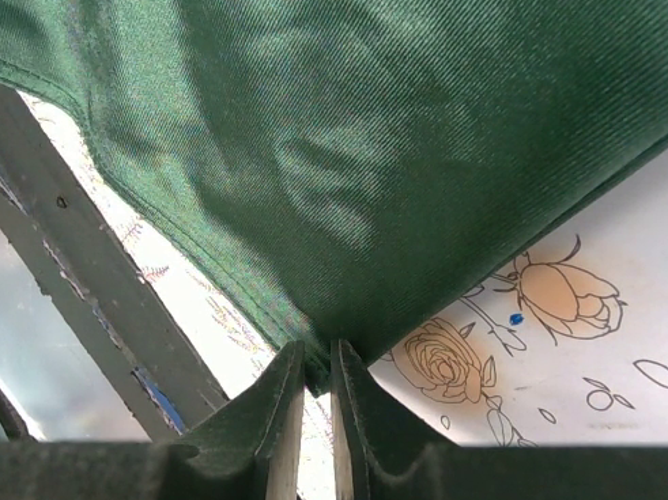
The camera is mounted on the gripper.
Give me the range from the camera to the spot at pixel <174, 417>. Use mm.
272 mm
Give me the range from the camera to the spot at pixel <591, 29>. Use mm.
75 mm
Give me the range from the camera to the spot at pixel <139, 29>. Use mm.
135 mm
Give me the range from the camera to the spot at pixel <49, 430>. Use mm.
543 mm
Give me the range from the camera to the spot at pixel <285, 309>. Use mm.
149 mm
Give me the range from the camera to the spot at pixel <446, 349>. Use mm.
127 mm
